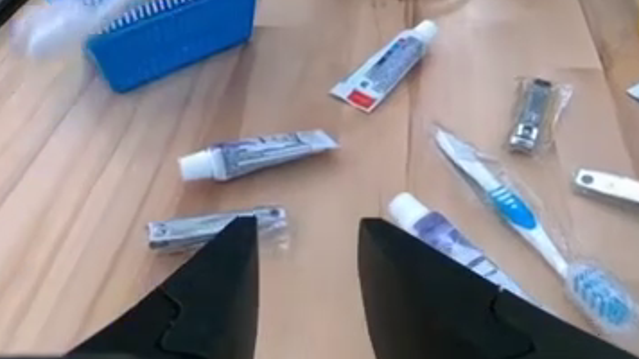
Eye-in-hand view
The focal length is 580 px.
The side offset from the fingertips to the tube at (227, 160) works out to 0.030 metres to the left.
The approach depth from the fingertips to the tube at (227, 160) is about 0.244 metres.
From the current fingertip position, the blue-bristled toothbrush at (598, 293) is reached by moving 0.156 metres to the right, 0.108 metres down and 0.144 metres forward.
